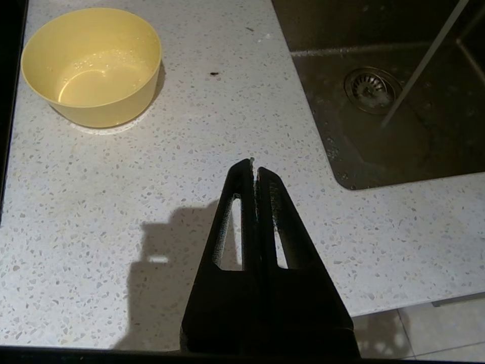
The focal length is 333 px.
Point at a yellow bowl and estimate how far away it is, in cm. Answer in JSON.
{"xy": [91, 66], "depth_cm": 34.8}
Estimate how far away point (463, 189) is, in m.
0.307
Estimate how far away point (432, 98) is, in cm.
63.2
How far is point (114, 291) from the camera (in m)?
0.256
